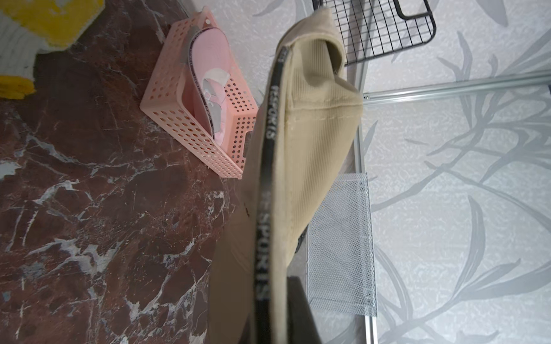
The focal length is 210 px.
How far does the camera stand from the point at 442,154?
0.675 meters

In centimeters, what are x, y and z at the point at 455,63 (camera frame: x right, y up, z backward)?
(53.6, 30.3, -61.3)

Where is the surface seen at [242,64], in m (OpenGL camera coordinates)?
(-0.100, 0.307, -0.644)

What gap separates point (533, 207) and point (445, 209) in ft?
0.727

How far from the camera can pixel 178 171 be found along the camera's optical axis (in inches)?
16.34

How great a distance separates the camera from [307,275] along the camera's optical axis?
0.671 meters

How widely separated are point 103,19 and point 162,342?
0.467 meters

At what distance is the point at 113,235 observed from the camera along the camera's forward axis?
0.966 feet

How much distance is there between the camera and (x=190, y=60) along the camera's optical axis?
0.307 metres

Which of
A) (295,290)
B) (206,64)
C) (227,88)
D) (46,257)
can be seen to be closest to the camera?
(295,290)

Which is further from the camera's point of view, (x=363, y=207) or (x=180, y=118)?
(x=363, y=207)

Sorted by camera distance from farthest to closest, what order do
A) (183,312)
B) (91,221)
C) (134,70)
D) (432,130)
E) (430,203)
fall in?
(432,130) → (430,203) → (183,312) → (134,70) → (91,221)

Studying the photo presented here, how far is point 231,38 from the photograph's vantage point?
1.823 ft

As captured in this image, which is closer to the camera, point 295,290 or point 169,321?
point 295,290

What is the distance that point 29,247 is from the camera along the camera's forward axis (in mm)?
215

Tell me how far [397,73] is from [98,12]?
0.730 meters

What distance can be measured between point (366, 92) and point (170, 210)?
70.8 cm

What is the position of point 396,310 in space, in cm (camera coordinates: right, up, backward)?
(34.9, -37.3, -61.2)

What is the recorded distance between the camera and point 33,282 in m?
0.218

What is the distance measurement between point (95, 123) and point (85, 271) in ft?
0.553

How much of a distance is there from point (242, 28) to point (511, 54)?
74.5 centimetres

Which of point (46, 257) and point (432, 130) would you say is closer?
point (46, 257)

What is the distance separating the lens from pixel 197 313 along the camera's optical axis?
45.9 centimetres
